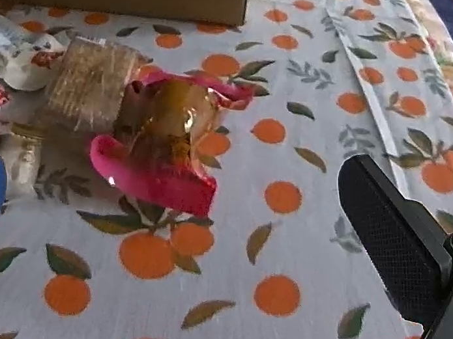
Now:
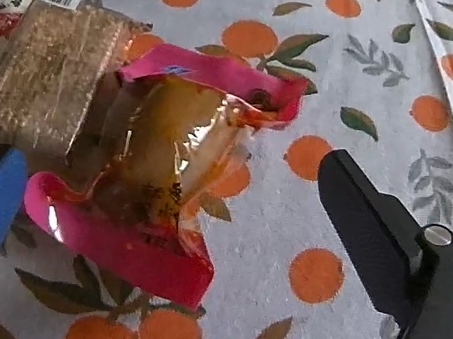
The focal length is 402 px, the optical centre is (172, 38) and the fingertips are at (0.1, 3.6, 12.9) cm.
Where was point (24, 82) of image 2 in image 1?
[78, 86]
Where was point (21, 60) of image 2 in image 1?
[73, 73]
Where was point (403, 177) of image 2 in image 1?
[335, 141]
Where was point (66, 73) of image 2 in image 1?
[104, 82]
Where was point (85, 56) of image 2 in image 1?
[115, 72]
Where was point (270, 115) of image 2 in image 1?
[239, 106]
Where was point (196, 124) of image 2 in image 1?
[196, 101]
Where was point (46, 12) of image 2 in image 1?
[84, 46]
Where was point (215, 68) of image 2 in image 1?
[199, 80]
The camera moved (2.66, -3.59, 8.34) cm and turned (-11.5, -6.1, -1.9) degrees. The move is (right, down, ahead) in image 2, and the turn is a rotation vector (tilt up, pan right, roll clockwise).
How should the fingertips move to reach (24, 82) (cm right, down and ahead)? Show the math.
Same point in image 1: (78, 86)
Lens distortion: small
Corrected for the turn = (78, 86) rotated by (11.5, 6.1, 1.9) degrees = (122, 2)
Parallax in x = 122 - 24 = 98 px
Pixels from centre = 122 - 172 = -50 px
Depth = (focal length * move right - pixels from centre * move ahead) / parallax = (402 * 2.66 - (-50) * 8.34) / 98 = (1069.32 - (-417)) / 98 = 1486.32 / 98 = 15.2 cm
Right of the camera ~ -5.9 cm
Down from the camera ~ 1.8 cm
From the fingertips = (right, down, depth) - fingertips = (-5.9, 1.8, 15.2) - (0.1, 3.6, 12.9) = (-6.0, -1.8, 2.3) cm
Would the fingertips close on that exact spot? no
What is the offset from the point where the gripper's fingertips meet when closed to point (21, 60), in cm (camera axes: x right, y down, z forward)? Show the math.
Same point in image 1: (73, 73)
Lens distortion: small
Corrected for the turn = (73, 73) rotated by (11.5, 6.1, 1.9) degrees = (118, -10)
Parallax in x = 118 - 21 = 97 px
Pixels from centre = 118 - 172 = -54 px
Depth = (focal length * move right - pixels from centre * move ahead) / parallax = (402 * 2.66 - (-54) * 8.34) / 97 = (1069.32 - (-450.36)) / 97 = 1519.68 / 97 = 15.7 cm
Right of the camera ~ -6.2 cm
Down from the camera ~ 0.9 cm
From the fingertips = (right, down, depth) - fingertips = (-6.2, 0.9, 15.7) - (0.1, 3.6, 12.9) = (-6.3, -2.7, 2.8) cm
Would the fingertips close on that exact spot? no
